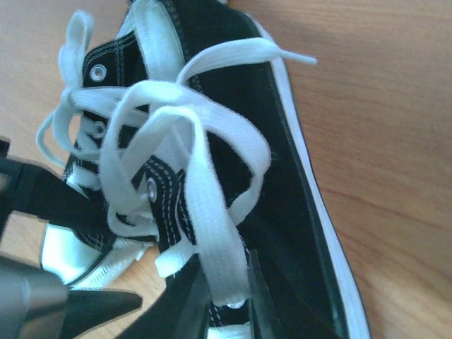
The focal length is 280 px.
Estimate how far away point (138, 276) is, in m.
0.195
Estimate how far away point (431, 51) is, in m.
0.122
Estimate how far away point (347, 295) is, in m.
0.109
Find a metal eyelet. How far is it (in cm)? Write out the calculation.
Pixel: (152, 192)
Endpoints: (151, 178), (153, 202)
Apparent size = sqrt((153 - 151)^2 + (202 - 178)^2) = 24 px
Physical size: about 1.0 cm
Distance from the camera = focal length * physical size / apparent size = 280 * 1.0 / 24 = 11.7 cm
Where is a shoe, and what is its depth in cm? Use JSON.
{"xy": [206, 176], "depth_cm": 8.7}
